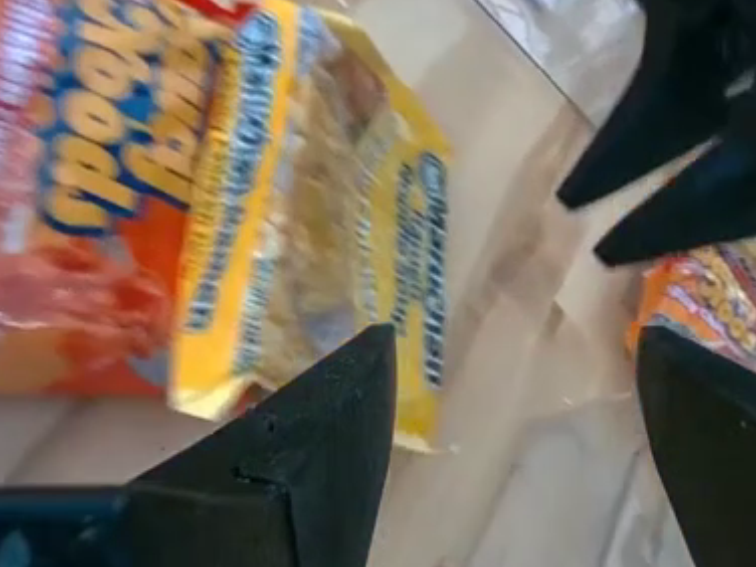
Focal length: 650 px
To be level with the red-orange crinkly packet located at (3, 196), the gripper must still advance 4.9 centimeters.
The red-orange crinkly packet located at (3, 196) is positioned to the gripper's left.
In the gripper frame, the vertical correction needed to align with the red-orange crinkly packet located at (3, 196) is 1.3 centimeters up.
